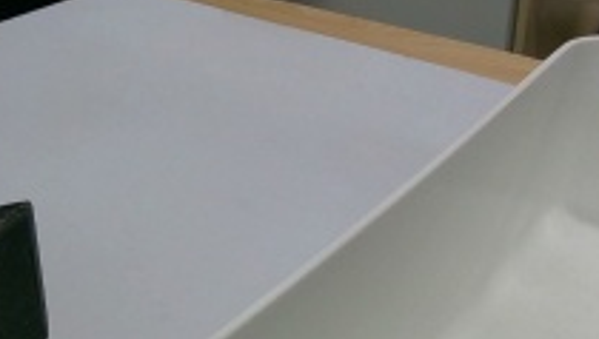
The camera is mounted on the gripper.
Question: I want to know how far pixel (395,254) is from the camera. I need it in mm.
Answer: Roughly 195mm from the viewpoint.

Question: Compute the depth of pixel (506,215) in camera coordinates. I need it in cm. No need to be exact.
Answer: About 27cm.

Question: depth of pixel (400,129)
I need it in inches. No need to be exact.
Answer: Pixel (400,129) sits about 16in away.

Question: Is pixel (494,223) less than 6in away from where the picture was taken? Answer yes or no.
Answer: no

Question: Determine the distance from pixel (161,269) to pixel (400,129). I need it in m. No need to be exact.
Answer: Approximately 0.18m.

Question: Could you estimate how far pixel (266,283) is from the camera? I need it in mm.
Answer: Maybe 291mm.

